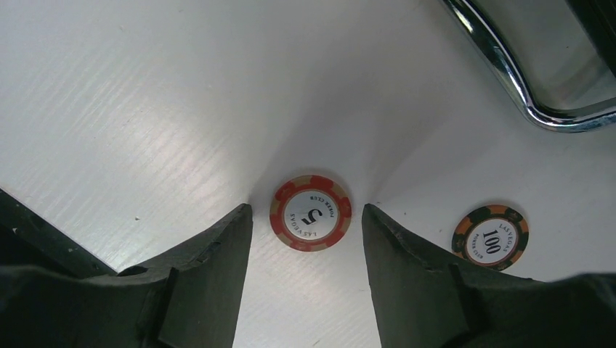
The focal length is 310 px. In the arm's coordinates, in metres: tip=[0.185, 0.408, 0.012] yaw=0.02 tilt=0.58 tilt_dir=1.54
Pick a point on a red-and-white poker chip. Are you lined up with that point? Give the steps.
Red-and-white poker chip: at (311, 202)
Spot straight below the gripper: (307, 206)
Gap right in the picture ≈ 0.002 m
Gap up in the picture ≈ 0.002 m
Picture right, in the arm's axes = (cos(yaw), sin(yaw)) = (cos(0.02), sin(0.02)) = (1.000, 0.020)
Picture up, in the arm's axes = (-sin(yaw), cos(yaw)) = (-0.020, 1.000)
Move = gap right × picture right + gap up × picture up = 0.002 × (1.000, 0.020) + 0.002 × (-0.020, 1.000) = (0.002, 0.002) m
Target = tip + move = (0.185, 0.408) + (0.002, 0.002) = (0.187, 0.410) m
Length of the move = √(0.002² + 0.002²) = 0.003 m
Lined up (within 0.02 m)? 0.003 < 0.02, so yes
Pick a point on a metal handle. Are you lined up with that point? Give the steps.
Metal handle: at (578, 119)
Spot straight below the gripper: (307, 206)
Gap right in the picture ≈ 0.115 m
Gap up in the picture ≈ 0.044 m
Picture right, in the arm's axes = (cos(yaw), sin(yaw)) = (cos(0.02), sin(0.02)) = (1.000, 0.020)
Picture up, in the arm's axes = (-sin(yaw), cos(yaw)) = (-0.020, 1.000)
Move = gap right × picture right + gap up × picture up = 0.115 × (1.000, 0.020) + 0.044 × (-0.020, 1.000) = (0.114, 0.046) m
Target = tip + move = (0.185, 0.408) + (0.114, 0.046) = (0.299, 0.454) m
Length of the move = √(0.114² + 0.046²) = 0.123 m
Lined up (within 0.02 m)? 0.123 ≥ 0.02, so no
